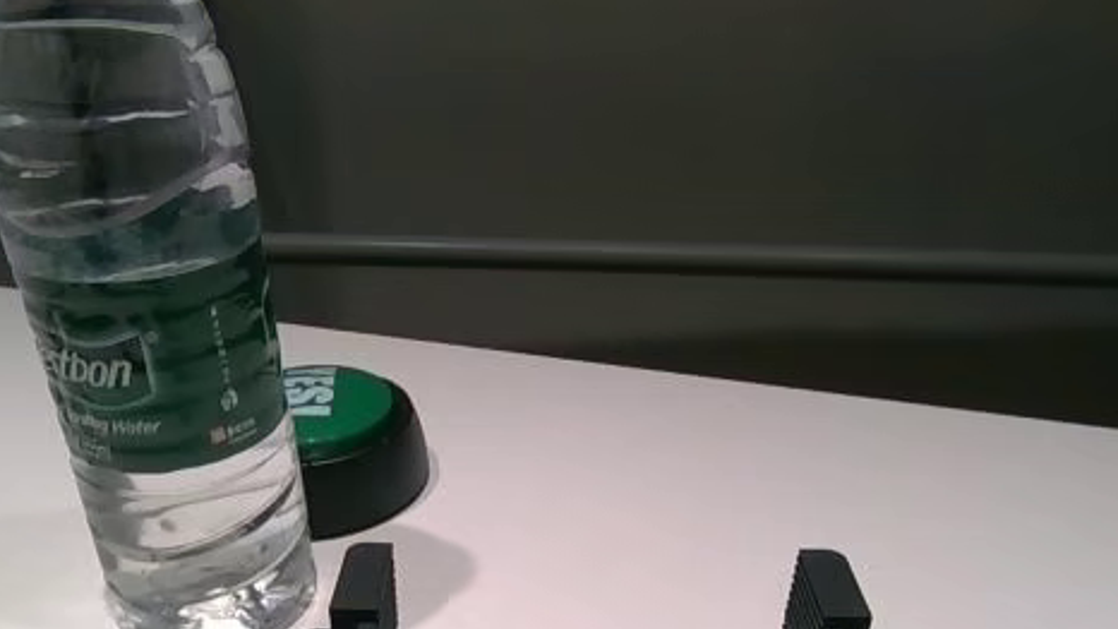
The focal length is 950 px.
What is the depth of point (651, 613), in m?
0.296
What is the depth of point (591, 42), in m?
0.778
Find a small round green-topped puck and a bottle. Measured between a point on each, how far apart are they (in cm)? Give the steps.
Small round green-topped puck: pixel (363, 447), depth ≈ 33.2 cm
Bottle: pixel (111, 135), depth ≈ 20.6 cm
Difference across the image ≈ 7.5 cm
Depth difference = 33.2 - 20.6 = 12.6 cm
Total distance = √(difference across the image² + depth difference²) = √(7.5² + 12.6²) = 14.7 cm
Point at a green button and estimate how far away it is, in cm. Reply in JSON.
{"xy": [341, 404], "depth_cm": 34.0}
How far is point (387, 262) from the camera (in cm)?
72.7
